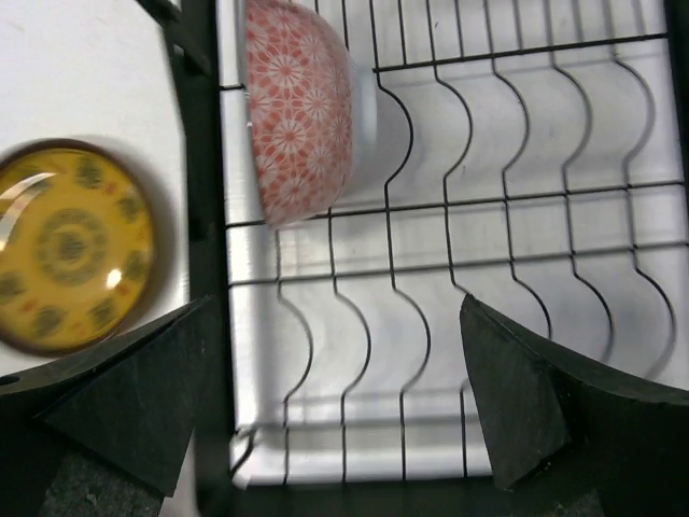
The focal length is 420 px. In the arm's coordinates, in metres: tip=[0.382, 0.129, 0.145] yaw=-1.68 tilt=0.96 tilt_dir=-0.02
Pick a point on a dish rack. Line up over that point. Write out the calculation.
Dish rack: at (520, 187)
Where the gripper would land: (369, 300)
Gap right in the picture ≈ 0.095 m
Gap up in the picture ≈ 0.071 m
Picture right, in the arm's axes = (cos(yaw), sin(yaw)) = (cos(-1.68), sin(-1.68)) = (-0.109, -0.994)
Picture up, in the arm's axes = (-sin(yaw), cos(yaw)) = (0.994, -0.109)
Move = gap right × picture right + gap up × picture up = 0.095 × (-0.109, -0.994) + 0.071 × (0.994, -0.109) = (0.060, -0.102) m
Target = tip + move = (0.382, 0.129) + (0.060, -0.102) = (0.442, 0.027) m
Length of the move = √(0.060² + (-0.102)²) = 0.118 m
Lined up before moving (within 0.02 m)? 0.118 ≥ 0.02, so no
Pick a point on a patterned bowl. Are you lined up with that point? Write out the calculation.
Patterned bowl: at (305, 88)
Where the gripper would land: (369, 300)
Gap right in the picture ≈ -0.017 m
Gap up in the picture ≈ 0.090 m
Picture right, in the arm's axes = (cos(yaw), sin(yaw)) = (cos(-1.68), sin(-1.68)) = (-0.109, -0.994)
Picture up, in the arm's axes = (-sin(yaw), cos(yaw)) = (0.994, -0.109)
Move = gap right × picture right + gap up × picture up = -0.017 × (-0.109, -0.994) + 0.090 × (0.994, -0.109) = (0.091, 0.007) m
Target = tip + move = (0.382, 0.129) + (0.091, 0.007) = (0.473, 0.136) m
Length of the move = √(0.091² + 0.007²) = 0.091 m
Lined up (within 0.02 m)? 0.091 ≥ 0.02, so no
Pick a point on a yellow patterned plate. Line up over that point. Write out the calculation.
Yellow patterned plate: at (78, 242)
Where the gripper would land: (369, 300)
Gap right in the picture ≈ -0.207 m
Gap up in the picture ≈ 0.039 m
Picture right, in the arm's axes = (cos(yaw), sin(yaw)) = (cos(-1.68), sin(-1.68)) = (-0.109, -0.994)
Picture up, in the arm's axes = (-sin(yaw), cos(yaw)) = (0.994, -0.109)
Move = gap right × picture right + gap up × picture up = -0.207 × (-0.109, -0.994) + 0.039 × (0.994, -0.109) = (0.061, 0.202) m
Target = tip + move = (0.382, 0.129) + (0.061, 0.202) = (0.443, 0.331) m
Length of the move = √(0.061² + 0.202²) = 0.211 m
Lined up before moving (within 0.02 m)? 0.211 ≥ 0.02, so no
